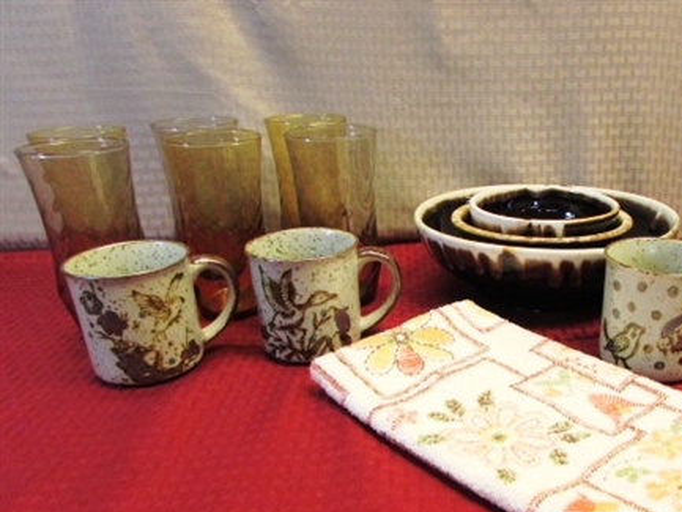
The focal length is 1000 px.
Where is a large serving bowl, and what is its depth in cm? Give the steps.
Location: (528, 260)
Opposite edges: (430, 254), (676, 235)
Span in pixels = √((676 - 430)² + (254 - 235)²) = 247 px
Physical span ≈ 21.0 cm
Distance from the camera = focal length · physical span / span in pixels = 1000 · 21.0 / 247 = 85.0 cm
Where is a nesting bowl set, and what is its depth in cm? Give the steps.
Location: (534, 238)
Opposite edges: (424, 241), (676, 232)
Span in pixels = √((676 - 424)² + (241 - 232)²) = 252 px
Physical span ≈ 21.9 cm
Distance from the camera = focal length · physical span / span in pixels = 1000 · 21.9 / 252 = 86.9 cm
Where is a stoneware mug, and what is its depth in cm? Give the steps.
Location: (144, 309)
Opposite edges: (73, 298), (229, 320)
Span in pixels = √((229 - 73)² + (320 - 298)²) = 158 px
Physical span ≈ 12.2 cm
Distance from the camera = focal length · physical span / span in pixels = 1000 · 12.2 / 158 = 77.2 cm
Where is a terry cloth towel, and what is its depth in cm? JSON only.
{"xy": [637, 476], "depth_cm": 65.0}
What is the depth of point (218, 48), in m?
0.966
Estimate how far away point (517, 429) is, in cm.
70.1
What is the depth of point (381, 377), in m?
0.763
